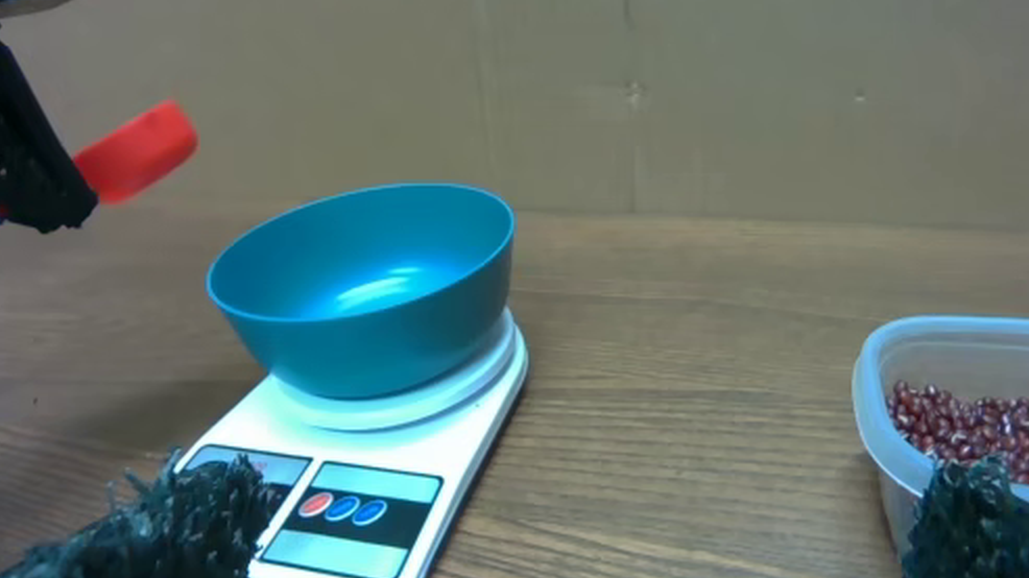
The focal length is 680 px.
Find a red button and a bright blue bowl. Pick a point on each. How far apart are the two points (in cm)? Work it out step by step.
Red button: at (320, 501), depth ≈ 31.8 cm
Bright blue bowl: at (357, 289), depth ≈ 44.9 cm
Difference in the image plane ≈ 9.7 cm
Depth difference = 44.9 - 31.8 = 13.1 cm
Total distance = √(difference in the image plane² + depth difference²) = √(9.7² + 13.1²) = 16.3 cm
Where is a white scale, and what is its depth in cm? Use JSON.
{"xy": [376, 462], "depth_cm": 33.6}
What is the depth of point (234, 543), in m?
0.09
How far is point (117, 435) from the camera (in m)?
0.40
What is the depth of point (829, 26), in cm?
53.7
